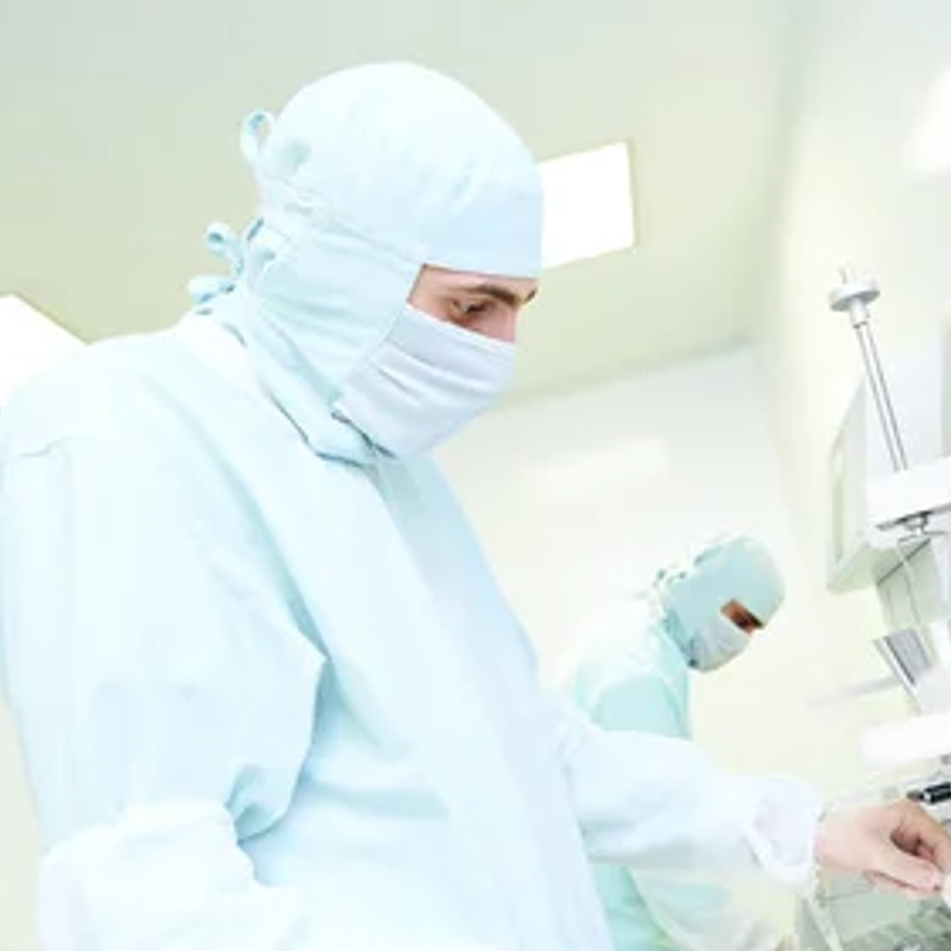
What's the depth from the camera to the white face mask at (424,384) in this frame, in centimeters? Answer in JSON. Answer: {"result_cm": 95.1}
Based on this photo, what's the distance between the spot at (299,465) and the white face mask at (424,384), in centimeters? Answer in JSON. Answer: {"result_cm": 9.7}
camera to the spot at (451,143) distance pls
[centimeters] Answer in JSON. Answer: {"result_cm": 90.9}
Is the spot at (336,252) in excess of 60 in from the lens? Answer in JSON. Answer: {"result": false}
